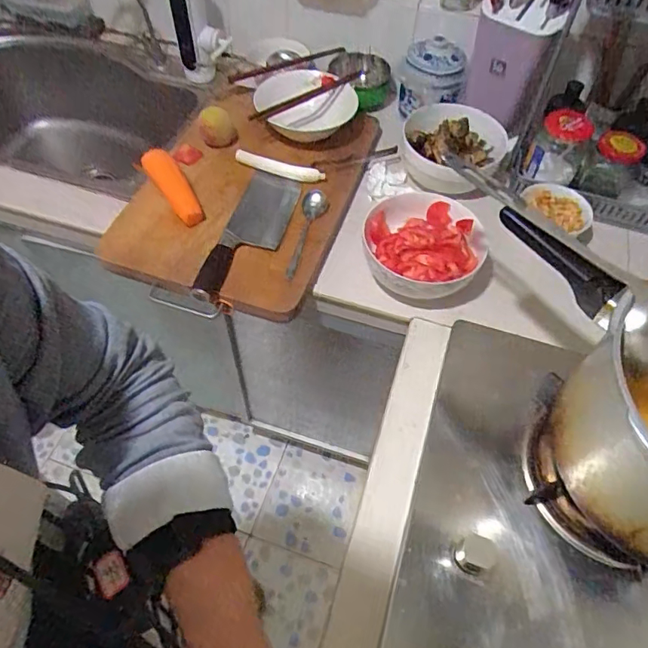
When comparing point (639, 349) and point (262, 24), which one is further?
point (262, 24)

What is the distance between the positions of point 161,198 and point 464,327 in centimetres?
52.0

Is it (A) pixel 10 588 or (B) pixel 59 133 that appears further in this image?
(B) pixel 59 133

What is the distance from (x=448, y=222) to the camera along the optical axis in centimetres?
76.3

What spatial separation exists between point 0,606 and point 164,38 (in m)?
1.079

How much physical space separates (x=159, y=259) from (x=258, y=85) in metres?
0.475

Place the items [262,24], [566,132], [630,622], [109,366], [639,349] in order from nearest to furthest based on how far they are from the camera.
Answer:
1. [109,366]
2. [639,349]
3. [630,622]
4. [566,132]
5. [262,24]

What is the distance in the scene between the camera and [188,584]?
1.075 feet

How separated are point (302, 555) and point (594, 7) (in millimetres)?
1259

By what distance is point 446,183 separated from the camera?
2.776 feet

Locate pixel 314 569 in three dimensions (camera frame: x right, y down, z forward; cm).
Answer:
(-2.4, 61.7, 127.1)

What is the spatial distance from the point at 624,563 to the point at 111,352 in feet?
1.823

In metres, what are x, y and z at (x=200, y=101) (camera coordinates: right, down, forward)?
(-0.256, -0.460, 1.049)

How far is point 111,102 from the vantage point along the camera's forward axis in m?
1.195

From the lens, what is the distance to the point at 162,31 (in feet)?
3.323

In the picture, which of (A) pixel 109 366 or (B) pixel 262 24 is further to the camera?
(B) pixel 262 24

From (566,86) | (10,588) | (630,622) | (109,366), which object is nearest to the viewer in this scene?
(10,588)

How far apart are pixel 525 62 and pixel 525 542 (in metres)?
0.750

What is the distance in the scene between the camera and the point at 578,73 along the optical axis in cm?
84.9

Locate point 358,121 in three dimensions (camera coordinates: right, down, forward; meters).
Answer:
(0.064, -0.372, 0.932)

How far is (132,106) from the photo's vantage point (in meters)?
1.173

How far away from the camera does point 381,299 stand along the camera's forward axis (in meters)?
0.743

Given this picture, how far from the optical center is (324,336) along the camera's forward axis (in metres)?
0.867
